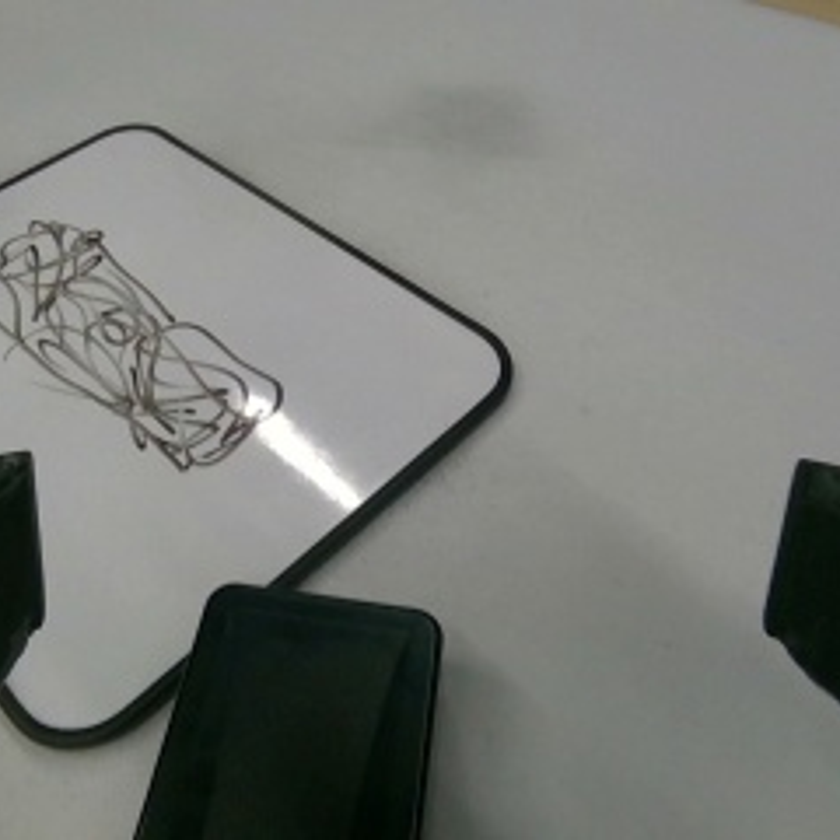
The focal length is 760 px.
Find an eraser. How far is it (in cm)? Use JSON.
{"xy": [292, 736], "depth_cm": 13.7}
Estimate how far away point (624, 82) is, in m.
0.31
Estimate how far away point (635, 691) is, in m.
0.16
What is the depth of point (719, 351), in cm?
22.0
